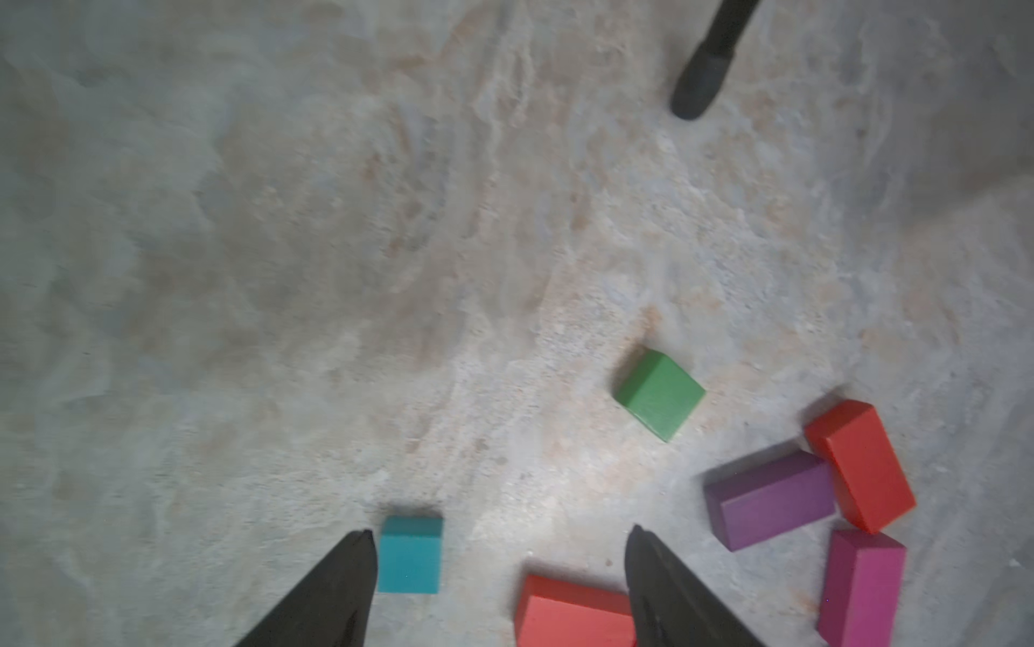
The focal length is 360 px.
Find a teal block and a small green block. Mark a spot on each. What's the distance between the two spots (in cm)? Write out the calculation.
Teal block: pixel (411, 537), depth ≈ 16.7 cm
Small green block: pixel (658, 392), depth ≈ 16.9 cm
Difference in the image plane ≈ 13.1 cm
Depth difference = 16.9 − 16.7 = 0.2 cm
Straight-line distance = √(difference in the image plane² + depth difference²) = √(13.1² + 0.2²) = 13.1 cm
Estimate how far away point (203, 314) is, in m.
0.164
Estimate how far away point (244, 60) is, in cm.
15.2
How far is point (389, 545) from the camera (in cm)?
16.7
